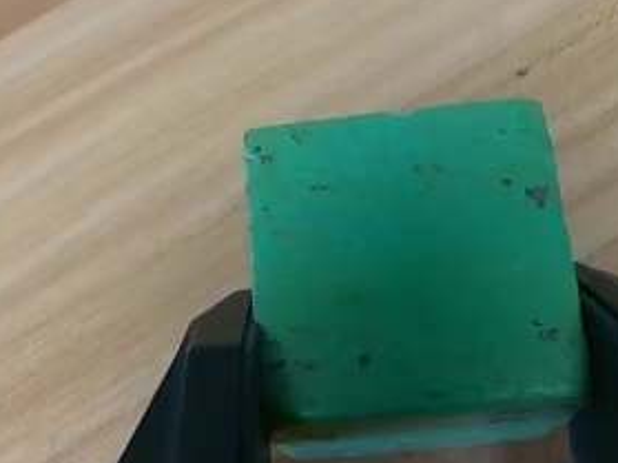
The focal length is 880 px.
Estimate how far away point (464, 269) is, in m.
0.106
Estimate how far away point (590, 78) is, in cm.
15.6
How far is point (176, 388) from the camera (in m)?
0.098
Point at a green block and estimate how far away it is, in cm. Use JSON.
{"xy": [410, 273], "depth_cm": 10.6}
